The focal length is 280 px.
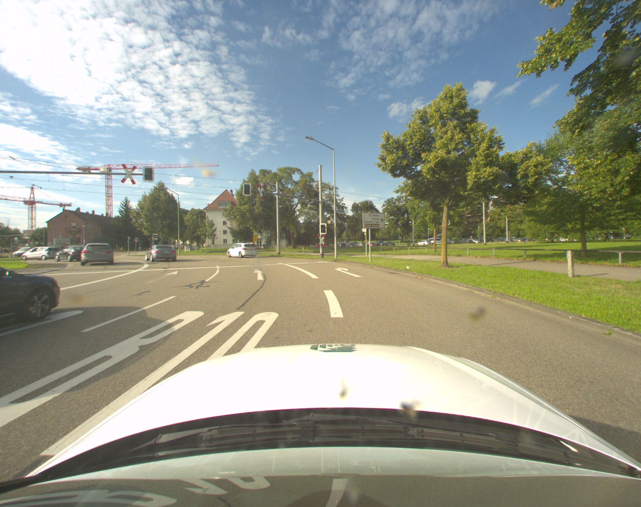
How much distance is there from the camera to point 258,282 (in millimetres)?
10596

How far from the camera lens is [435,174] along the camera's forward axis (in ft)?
39.9

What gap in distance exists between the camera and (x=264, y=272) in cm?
1427

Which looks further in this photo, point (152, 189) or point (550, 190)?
point (152, 189)

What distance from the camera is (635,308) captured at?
5289mm

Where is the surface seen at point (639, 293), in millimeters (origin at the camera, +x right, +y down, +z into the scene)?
(8041, 988, 6800)

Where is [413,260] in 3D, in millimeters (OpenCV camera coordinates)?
(6470, 487, 19078)

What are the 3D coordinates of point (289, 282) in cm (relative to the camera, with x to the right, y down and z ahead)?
(-113, 104, 1047)

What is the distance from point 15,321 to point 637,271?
1788 cm

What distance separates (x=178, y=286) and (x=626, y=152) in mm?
12945

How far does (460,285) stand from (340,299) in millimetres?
4396

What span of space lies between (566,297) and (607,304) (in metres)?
0.80

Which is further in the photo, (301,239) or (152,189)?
(301,239)

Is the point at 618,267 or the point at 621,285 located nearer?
the point at 621,285

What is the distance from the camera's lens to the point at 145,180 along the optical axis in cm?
1870

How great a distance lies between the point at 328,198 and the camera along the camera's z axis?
57.0m

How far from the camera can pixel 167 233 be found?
49973mm

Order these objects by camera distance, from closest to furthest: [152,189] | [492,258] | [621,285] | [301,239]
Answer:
1. [621,285]
2. [492,258]
3. [152,189]
4. [301,239]

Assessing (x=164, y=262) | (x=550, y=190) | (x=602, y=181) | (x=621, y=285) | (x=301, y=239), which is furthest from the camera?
(x=301, y=239)

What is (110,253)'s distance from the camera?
66.3ft

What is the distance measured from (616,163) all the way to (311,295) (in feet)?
26.1

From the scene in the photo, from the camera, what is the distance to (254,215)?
37.8 metres

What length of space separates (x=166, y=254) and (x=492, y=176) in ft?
76.4
